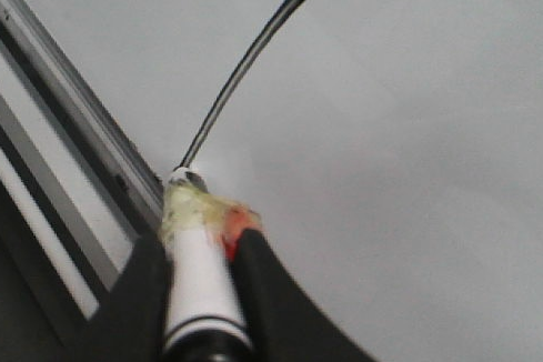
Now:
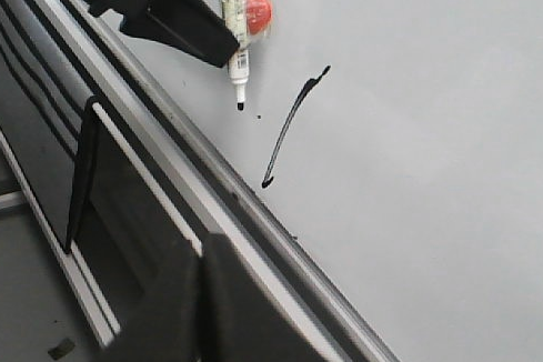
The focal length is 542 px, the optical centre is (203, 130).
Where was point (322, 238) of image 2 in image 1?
hidden
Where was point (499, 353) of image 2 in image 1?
out of view
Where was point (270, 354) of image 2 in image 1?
on the gripper
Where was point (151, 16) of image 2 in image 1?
out of view
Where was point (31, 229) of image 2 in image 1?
out of view
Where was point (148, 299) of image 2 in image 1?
on the gripper
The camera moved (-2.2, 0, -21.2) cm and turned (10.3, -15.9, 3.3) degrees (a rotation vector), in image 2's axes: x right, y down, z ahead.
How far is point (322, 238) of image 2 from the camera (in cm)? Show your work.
Match in image 1: hidden, so can't triangulate
Depth ≈ 36.8 cm
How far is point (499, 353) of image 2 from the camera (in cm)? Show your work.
Match in image 1: out of view, so can't triangulate
Depth ≈ 27.8 cm
